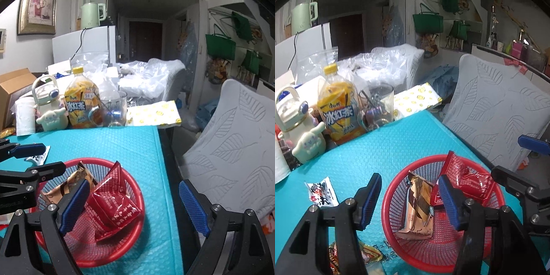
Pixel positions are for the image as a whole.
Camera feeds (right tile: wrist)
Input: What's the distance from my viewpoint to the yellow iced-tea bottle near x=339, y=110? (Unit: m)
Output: About 0.237 m.
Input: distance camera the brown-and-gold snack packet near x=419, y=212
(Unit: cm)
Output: About 15.8 cm.
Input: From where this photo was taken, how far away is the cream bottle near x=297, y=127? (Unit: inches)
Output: Roughly 7.3 in from the viewpoint.
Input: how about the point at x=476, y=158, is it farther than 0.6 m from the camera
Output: No.
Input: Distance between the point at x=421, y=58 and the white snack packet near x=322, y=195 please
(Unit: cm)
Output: Just about 50.4 cm.
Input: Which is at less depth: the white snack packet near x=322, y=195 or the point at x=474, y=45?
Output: Closer: the white snack packet near x=322, y=195
